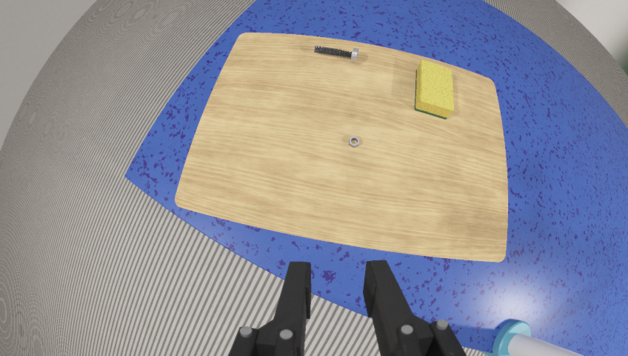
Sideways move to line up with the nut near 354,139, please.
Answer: 0.046 metres right
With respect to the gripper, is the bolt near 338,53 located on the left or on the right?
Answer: right
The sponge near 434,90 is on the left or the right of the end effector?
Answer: right
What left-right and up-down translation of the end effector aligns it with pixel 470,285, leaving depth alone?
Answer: 0.245 metres right; 0.167 metres down
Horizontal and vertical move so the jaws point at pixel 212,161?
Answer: 0.193 metres left; 0.018 metres up
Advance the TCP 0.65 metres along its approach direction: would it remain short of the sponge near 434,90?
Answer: no
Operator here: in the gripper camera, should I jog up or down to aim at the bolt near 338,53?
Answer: up
